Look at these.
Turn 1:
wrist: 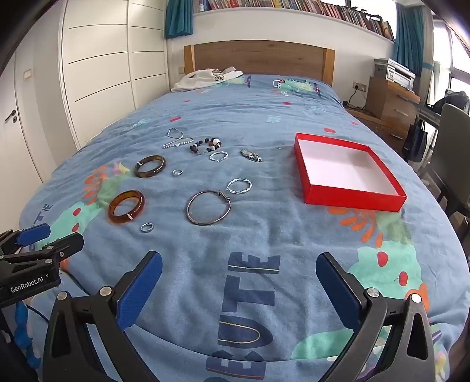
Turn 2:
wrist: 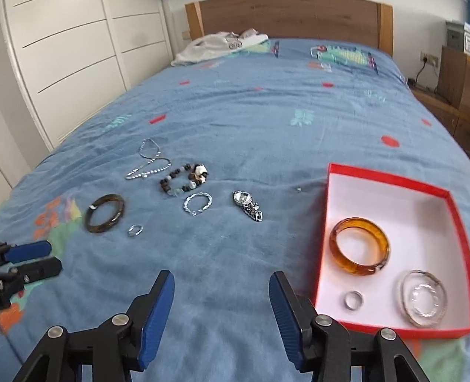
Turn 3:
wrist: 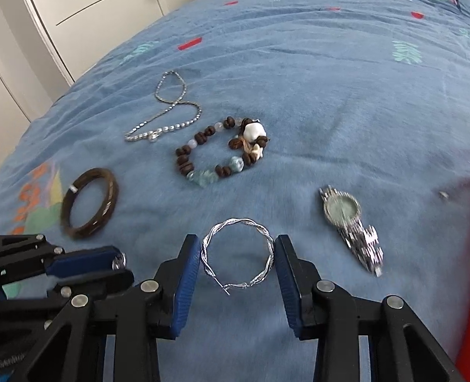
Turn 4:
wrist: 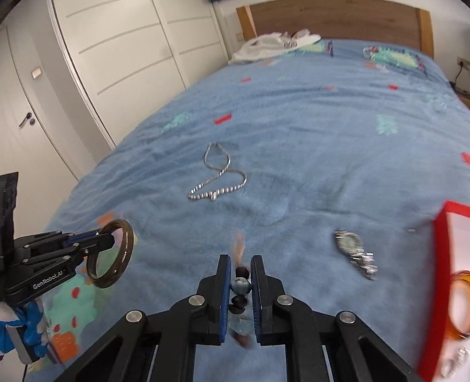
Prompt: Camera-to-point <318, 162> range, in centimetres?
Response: 26.1 cm

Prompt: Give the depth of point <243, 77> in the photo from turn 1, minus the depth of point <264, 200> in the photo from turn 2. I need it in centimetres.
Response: 99.3 cm

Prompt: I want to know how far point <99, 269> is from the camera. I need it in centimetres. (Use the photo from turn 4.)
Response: 24.8 cm

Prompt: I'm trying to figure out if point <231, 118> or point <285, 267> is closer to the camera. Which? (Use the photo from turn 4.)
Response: Point <285, 267>

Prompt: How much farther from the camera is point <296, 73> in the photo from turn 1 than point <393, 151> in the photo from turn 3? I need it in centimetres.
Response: 126.5 cm

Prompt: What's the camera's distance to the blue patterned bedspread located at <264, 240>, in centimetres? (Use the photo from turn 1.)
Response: 22.8 cm

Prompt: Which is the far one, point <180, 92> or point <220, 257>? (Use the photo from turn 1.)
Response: Point <180, 92>

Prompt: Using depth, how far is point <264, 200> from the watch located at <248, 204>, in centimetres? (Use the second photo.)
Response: 2.3 cm

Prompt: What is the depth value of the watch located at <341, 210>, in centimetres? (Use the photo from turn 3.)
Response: 13.2 cm

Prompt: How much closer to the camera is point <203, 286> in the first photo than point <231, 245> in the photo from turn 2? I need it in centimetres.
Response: 6.0 cm

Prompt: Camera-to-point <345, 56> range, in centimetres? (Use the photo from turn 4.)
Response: 81.0 cm

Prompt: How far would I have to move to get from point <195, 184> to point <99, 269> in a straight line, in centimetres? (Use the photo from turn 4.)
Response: 20.8 cm

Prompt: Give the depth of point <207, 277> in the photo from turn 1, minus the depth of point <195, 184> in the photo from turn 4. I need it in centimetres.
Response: -10.6 cm

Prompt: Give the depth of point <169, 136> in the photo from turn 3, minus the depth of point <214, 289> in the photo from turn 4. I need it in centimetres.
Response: 13.5 cm

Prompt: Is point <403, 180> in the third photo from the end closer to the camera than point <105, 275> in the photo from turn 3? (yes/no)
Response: No

